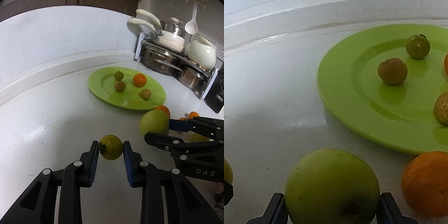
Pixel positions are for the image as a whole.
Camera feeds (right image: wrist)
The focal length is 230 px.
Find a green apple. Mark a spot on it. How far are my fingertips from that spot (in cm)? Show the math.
Where the fingertips would meet: at (334, 198), depth: about 12.9 cm
Green apple: at (331, 195), depth: about 9.7 cm
Ahead = object depth - fingertip depth = 9.7 - 12.9 = -3.2 cm
Right of the fingertips: about -0.1 cm
Down from the fingertips: about -1.1 cm
Distance = sqrt(ahead^2 + right^2 + down^2) = sqrt((-3.2)^2 + (-0.1)^2 + (-1.1)^2) = 3.4 cm
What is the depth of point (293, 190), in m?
0.10
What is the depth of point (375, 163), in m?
0.17
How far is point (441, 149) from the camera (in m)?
0.15
